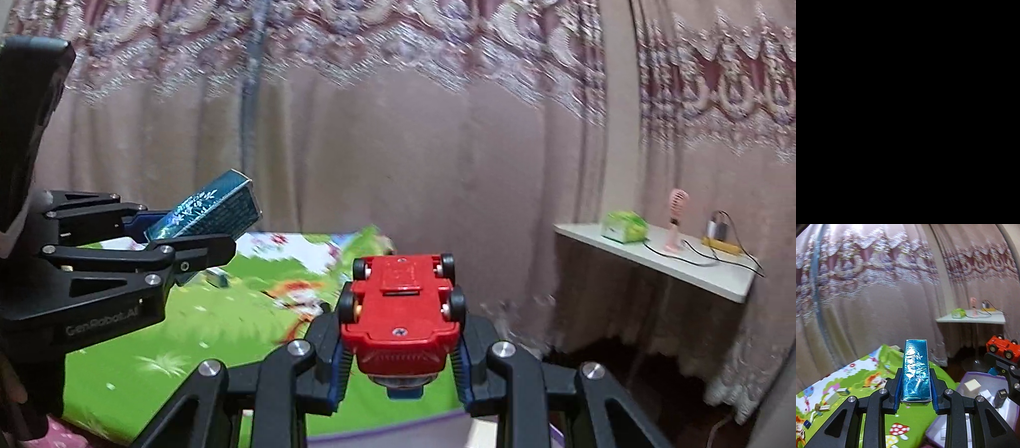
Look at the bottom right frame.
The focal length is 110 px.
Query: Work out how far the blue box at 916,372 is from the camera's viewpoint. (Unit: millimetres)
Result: The camera is 94 mm from the blue box at 916,372.
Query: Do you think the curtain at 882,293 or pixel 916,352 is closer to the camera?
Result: Pixel 916,352, it seems.
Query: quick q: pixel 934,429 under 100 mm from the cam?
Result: nope
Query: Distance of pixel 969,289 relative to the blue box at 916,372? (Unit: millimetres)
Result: Approximately 1520 mm.
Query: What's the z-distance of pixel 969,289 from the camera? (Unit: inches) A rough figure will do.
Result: 46 in or so.
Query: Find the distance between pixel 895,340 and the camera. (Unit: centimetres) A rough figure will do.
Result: Roughly 83 cm.
